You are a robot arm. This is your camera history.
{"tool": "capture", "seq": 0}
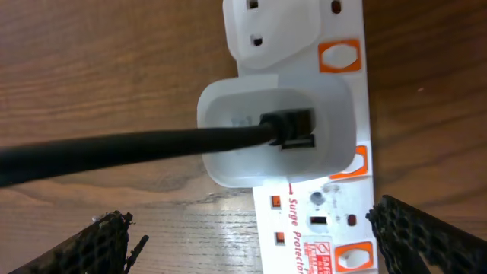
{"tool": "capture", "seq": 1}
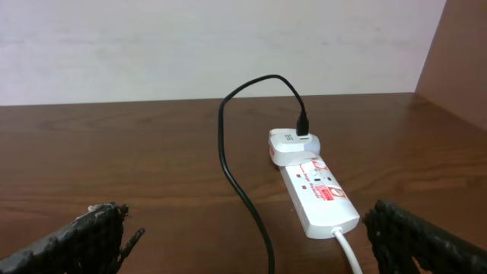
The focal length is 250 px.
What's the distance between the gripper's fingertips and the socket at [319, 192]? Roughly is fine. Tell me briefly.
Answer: 24 cm from the fingertips.
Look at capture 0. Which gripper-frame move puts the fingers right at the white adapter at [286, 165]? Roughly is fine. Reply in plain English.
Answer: 2 cm to the right, 2 cm up and 1 cm forward, relative to the hand.
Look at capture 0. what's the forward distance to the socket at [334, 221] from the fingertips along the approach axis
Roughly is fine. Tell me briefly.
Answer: Approx. 3 cm.
